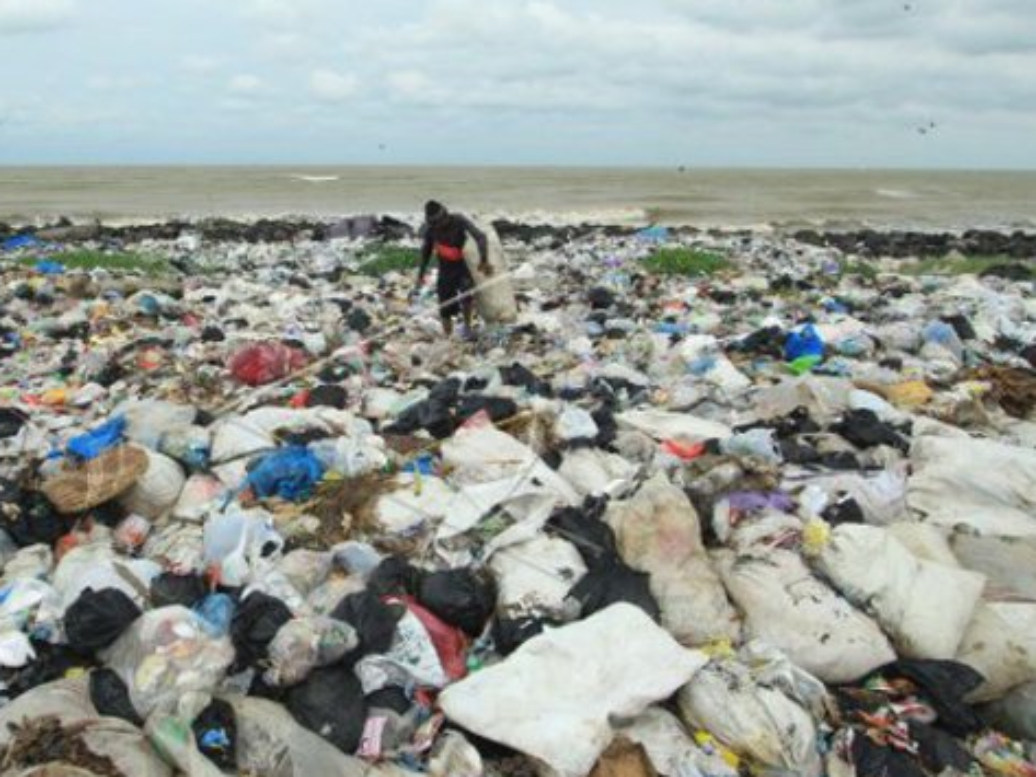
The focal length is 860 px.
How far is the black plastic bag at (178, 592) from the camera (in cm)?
313.9
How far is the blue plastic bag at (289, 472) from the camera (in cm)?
410.2
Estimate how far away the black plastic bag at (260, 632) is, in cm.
281.8
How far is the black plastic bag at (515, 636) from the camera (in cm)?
302.3
